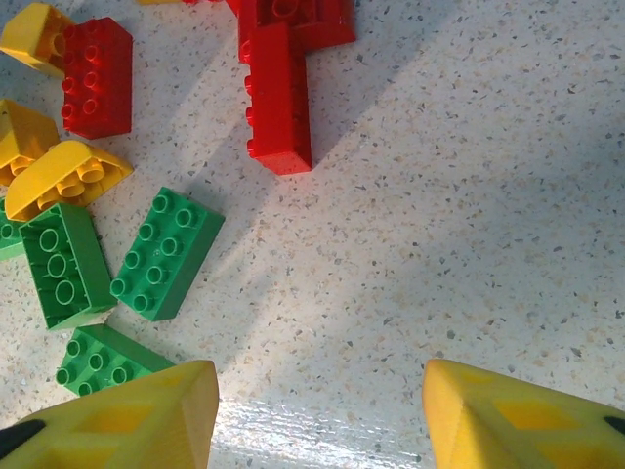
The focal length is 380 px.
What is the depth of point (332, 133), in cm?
19.7
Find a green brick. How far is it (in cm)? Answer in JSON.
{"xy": [179, 230], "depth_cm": 19.3}
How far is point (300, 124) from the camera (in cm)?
18.1
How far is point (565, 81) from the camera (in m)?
0.17
